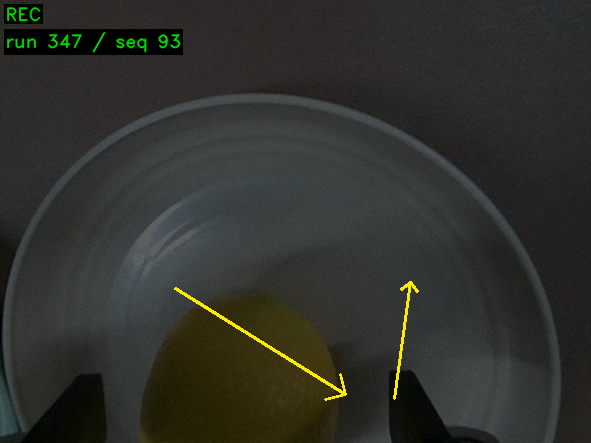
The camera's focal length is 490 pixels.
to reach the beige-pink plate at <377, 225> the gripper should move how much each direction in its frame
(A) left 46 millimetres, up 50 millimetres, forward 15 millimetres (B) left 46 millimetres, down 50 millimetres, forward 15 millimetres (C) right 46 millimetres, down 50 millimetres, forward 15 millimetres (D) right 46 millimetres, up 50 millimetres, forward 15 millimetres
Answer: D
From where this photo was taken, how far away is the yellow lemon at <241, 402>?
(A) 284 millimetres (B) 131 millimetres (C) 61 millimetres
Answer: B
